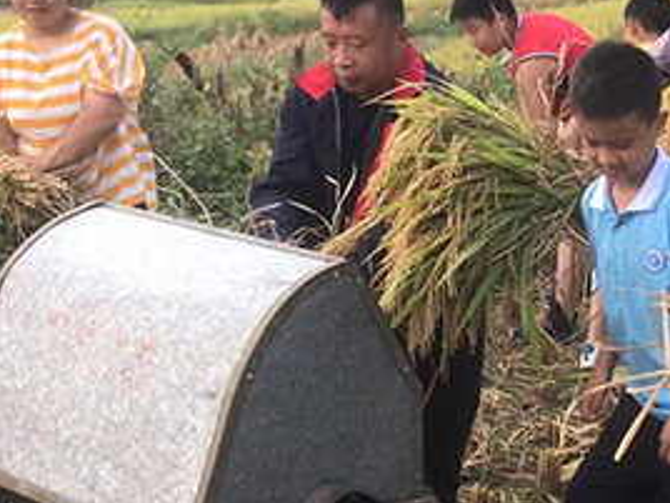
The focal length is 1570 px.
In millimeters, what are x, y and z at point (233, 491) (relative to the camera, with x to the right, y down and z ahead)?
(-205, 491, 3247)

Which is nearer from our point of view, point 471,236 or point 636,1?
point 471,236

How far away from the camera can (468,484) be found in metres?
5.11

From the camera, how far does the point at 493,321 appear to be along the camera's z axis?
3.81m

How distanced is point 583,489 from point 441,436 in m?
0.62

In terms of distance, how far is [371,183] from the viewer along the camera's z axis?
382cm

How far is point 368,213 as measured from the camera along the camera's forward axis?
3.88 meters

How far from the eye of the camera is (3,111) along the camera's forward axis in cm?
487

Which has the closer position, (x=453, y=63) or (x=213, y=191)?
(x=213, y=191)

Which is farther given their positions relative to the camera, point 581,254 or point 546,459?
point 546,459

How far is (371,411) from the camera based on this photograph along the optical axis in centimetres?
352

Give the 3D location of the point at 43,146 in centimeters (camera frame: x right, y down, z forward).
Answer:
(-85, -31, 481)

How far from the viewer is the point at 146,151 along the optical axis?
4964 millimetres

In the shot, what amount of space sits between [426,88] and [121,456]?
1.15 metres

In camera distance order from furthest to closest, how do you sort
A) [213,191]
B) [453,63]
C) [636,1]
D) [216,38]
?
[216,38] > [453,63] > [213,191] > [636,1]

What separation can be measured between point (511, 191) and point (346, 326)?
557mm

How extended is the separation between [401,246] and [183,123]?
439cm

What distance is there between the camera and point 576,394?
231 inches

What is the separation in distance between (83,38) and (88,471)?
1679 millimetres

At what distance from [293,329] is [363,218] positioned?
66 centimetres

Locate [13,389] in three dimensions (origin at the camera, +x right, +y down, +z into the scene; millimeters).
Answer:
(-732, 319, 3730)

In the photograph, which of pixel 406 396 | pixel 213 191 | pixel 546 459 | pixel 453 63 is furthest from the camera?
pixel 453 63

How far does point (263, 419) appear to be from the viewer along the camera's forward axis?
3.29 m
